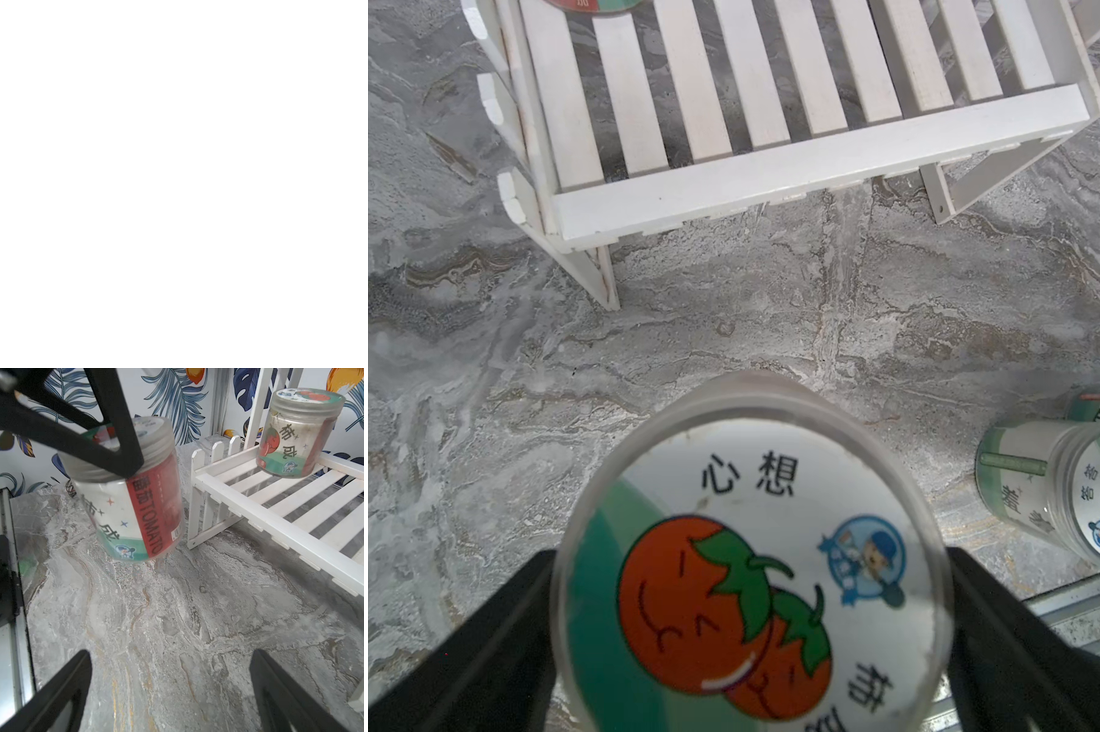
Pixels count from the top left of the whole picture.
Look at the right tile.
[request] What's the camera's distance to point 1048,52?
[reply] 20.7cm
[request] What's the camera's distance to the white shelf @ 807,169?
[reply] 18.5cm
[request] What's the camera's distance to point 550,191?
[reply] 17.6cm
